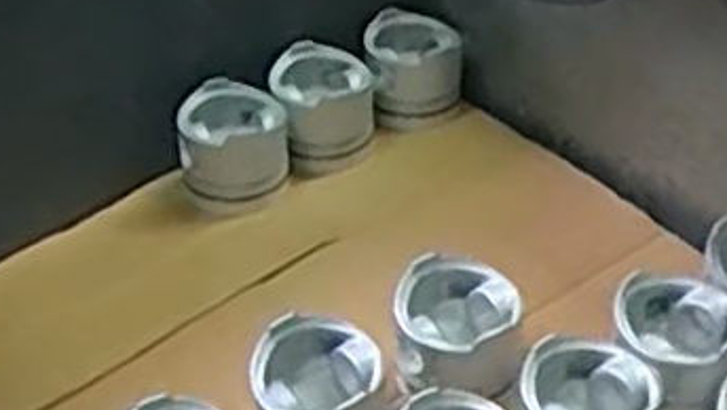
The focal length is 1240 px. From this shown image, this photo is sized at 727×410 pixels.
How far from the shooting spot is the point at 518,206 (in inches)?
48.05

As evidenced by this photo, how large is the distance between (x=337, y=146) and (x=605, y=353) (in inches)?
16.49

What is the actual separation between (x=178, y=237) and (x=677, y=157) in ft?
1.57

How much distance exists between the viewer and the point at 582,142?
126.4 cm

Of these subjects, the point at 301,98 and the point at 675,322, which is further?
the point at 301,98

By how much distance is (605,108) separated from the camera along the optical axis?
1.23 meters

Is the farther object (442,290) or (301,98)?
(301,98)

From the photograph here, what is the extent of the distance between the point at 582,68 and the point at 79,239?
512mm

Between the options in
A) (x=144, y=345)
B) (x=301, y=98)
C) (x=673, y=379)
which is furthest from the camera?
(x=301, y=98)

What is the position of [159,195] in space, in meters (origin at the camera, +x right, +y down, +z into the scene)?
(-0.197, -0.009, 1.199)

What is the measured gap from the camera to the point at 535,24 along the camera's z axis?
47.87 inches

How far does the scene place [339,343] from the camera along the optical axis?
0.99m

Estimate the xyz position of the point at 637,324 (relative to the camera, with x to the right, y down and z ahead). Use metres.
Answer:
(0.231, 0.101, 1.041)

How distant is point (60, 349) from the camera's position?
116.1 cm

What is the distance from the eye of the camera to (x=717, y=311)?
101.6cm

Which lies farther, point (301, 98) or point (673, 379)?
point (301, 98)

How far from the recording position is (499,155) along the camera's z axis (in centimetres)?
129.1

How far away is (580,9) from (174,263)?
45.0 centimetres

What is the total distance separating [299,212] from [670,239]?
1.157ft

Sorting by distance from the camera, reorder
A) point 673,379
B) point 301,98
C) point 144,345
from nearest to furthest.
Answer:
point 673,379 < point 144,345 < point 301,98

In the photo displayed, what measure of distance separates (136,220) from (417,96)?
1.086ft

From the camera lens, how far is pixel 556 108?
1269 mm

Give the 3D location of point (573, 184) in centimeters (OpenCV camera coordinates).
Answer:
(21.2, -2.0, 124.9)
